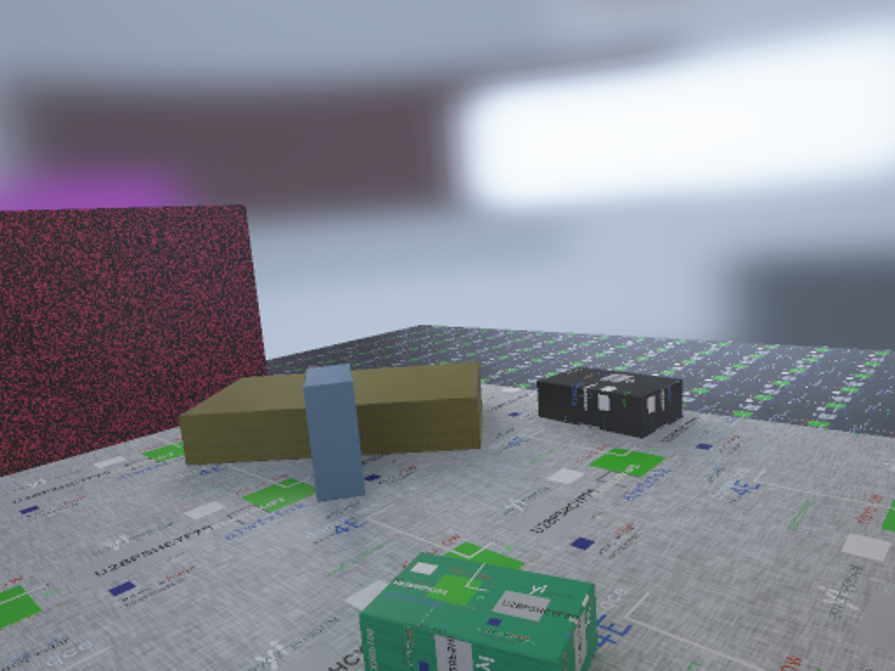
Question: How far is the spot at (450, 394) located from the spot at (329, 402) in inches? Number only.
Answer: 5

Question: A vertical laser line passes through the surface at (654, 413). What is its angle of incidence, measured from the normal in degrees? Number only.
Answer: 90

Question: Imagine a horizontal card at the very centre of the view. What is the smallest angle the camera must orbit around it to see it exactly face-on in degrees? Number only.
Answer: 81

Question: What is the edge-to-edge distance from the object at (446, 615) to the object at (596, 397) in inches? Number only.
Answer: 11

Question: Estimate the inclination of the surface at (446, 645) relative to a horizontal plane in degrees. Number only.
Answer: 89

